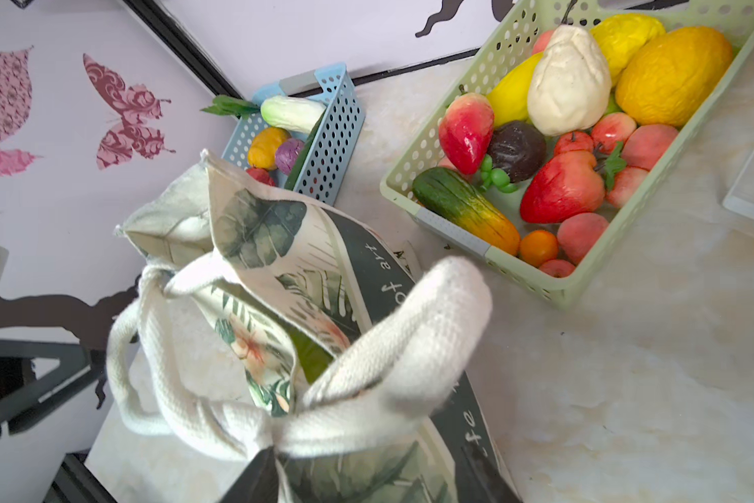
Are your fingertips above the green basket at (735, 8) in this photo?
No.
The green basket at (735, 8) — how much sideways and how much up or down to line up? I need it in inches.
12in right, 5in up.
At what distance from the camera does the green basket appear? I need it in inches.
11in.
